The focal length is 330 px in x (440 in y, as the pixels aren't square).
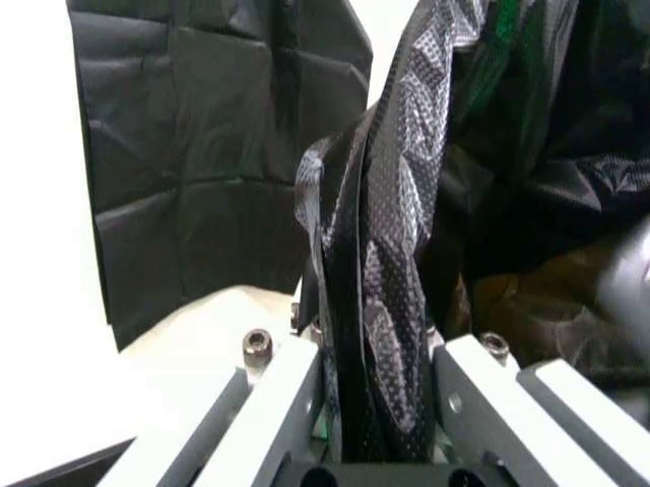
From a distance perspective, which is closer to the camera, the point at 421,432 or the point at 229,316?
the point at 421,432

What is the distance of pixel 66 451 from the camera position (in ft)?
1.332

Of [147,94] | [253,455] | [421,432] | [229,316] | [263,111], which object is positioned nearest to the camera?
[253,455]

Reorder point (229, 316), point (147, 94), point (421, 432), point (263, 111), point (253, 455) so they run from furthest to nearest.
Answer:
point (229, 316), point (263, 111), point (147, 94), point (421, 432), point (253, 455)

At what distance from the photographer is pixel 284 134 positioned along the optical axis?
389mm

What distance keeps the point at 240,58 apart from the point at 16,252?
259mm

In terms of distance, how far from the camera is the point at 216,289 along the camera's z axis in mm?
437

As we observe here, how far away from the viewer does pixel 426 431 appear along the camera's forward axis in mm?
86

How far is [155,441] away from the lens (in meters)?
0.065

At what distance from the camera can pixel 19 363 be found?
34.9cm

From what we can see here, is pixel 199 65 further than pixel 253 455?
Yes

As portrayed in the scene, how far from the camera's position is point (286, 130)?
388 millimetres

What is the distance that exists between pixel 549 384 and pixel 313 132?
346 millimetres

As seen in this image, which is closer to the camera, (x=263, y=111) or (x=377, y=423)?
(x=377, y=423)

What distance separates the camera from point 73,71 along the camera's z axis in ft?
0.976

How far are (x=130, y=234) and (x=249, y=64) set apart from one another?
0.178 meters

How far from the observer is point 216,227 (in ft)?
1.332

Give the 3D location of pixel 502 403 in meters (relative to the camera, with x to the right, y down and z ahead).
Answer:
(0.037, 0.024, 0.068)

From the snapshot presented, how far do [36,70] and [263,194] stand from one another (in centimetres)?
22.5

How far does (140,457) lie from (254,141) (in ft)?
1.145

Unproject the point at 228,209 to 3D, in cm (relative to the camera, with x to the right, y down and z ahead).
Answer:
(-11.5, -3.6, 40.5)

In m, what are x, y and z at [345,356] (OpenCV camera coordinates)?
(0.006, 0.022, 0.089)

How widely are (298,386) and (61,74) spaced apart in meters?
0.344
